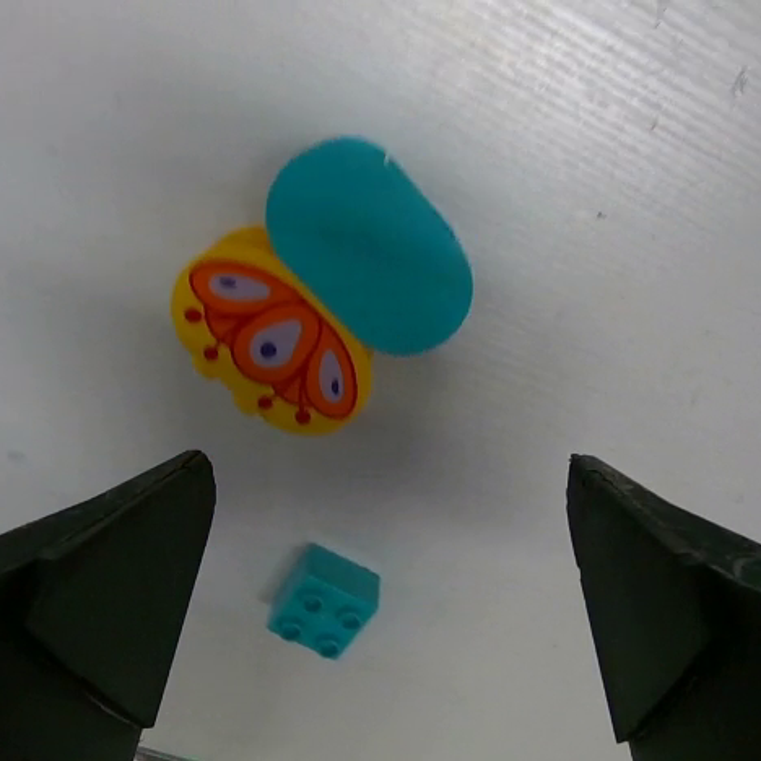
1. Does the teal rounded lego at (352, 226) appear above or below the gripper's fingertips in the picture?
above
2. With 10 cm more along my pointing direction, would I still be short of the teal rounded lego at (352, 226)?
no
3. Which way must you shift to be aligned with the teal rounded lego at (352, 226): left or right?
left
